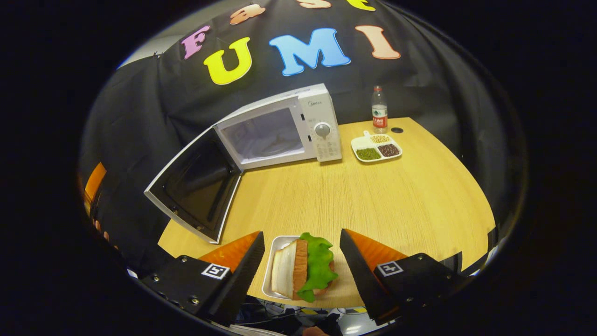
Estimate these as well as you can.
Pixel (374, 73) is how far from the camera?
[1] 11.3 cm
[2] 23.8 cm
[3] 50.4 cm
3

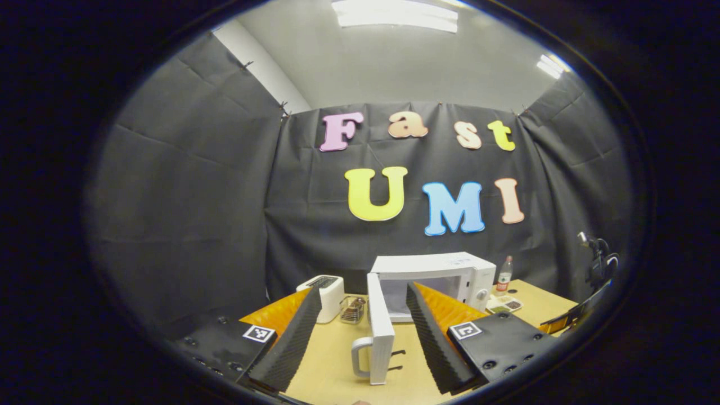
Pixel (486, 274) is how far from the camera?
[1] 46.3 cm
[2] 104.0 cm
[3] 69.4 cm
1

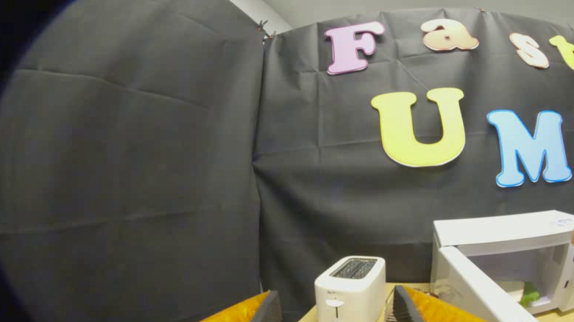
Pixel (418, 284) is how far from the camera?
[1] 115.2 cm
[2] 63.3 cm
2

